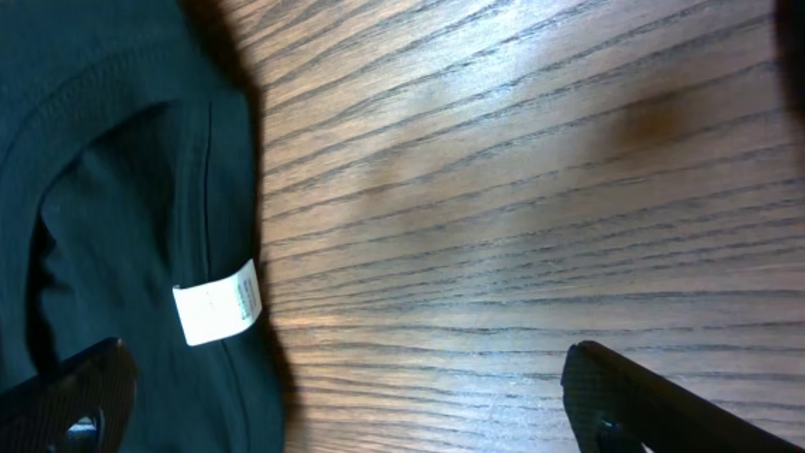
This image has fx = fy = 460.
**gripper-frame offset to the dark cloth near (77, 167)? Give it in m.**
0.104 m left, 0.009 m up, 0.091 m forward

